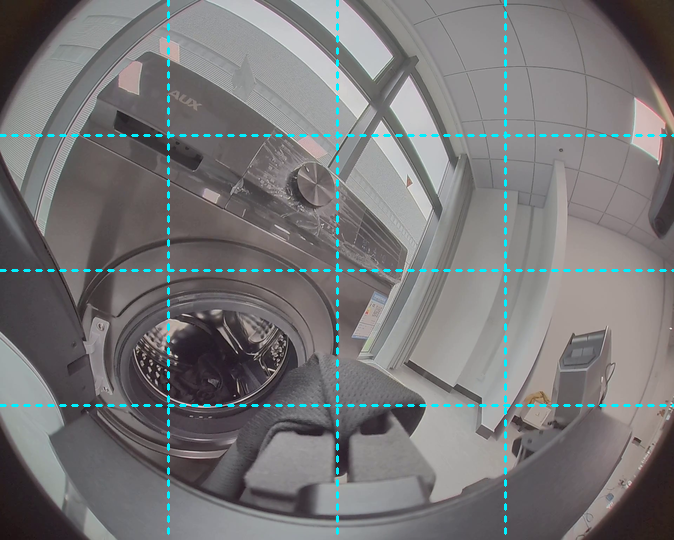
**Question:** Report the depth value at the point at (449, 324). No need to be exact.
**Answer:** 2061 millimetres

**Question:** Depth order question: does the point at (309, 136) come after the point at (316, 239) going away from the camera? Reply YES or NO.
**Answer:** YES

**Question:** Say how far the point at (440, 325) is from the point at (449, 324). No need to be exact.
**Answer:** 116 millimetres

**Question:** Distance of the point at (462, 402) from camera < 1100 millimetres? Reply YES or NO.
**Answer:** NO

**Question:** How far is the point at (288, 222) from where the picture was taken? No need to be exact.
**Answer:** 220 millimetres

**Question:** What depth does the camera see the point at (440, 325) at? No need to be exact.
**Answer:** 2123 millimetres

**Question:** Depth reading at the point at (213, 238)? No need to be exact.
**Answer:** 177 millimetres

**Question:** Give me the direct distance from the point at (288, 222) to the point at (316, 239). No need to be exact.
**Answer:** 48 millimetres

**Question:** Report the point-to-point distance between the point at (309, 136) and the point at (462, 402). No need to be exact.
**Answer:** 2919 millimetres

